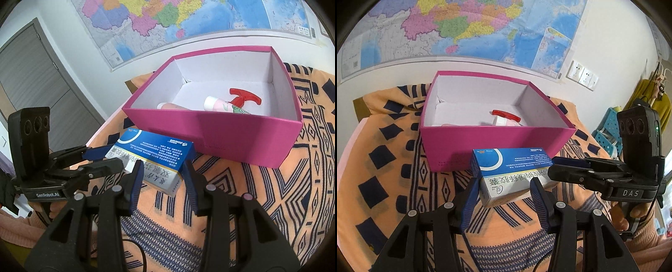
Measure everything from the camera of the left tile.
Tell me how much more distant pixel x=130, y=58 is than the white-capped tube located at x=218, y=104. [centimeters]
28.8 cm.
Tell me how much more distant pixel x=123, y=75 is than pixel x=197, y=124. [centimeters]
46.4 cm.
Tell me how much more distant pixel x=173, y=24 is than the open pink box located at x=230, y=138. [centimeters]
14.4 cm.
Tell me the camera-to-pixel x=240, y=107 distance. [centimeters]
22.0 cm.
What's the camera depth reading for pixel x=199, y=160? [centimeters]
20.8 cm.
